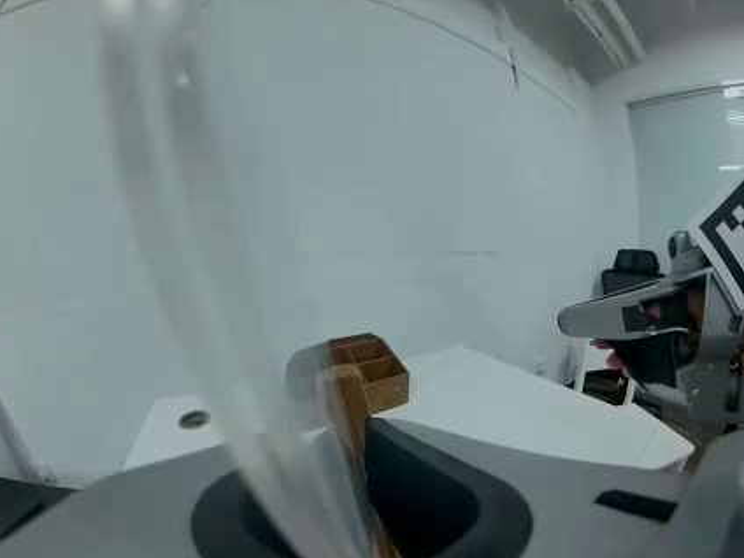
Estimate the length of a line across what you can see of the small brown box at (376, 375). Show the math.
True size ~ 19.1 cm
Opposite edges: (347, 337), (399, 405)
Apparent size = sqrt((399 - 347)**2 + (405 - 337)**2) = 86 px
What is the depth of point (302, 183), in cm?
78.7
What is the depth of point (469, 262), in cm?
109.5
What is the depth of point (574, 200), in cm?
146.4
